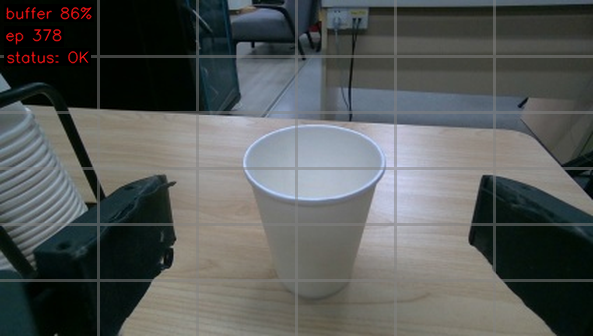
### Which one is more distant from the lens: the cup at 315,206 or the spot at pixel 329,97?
the spot at pixel 329,97

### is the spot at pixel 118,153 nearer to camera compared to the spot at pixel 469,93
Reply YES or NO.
YES

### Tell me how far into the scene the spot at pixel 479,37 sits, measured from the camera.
123 cm

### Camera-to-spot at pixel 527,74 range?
127 cm

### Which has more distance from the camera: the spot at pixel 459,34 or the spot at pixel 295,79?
the spot at pixel 295,79

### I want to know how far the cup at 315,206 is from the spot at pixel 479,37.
143 cm

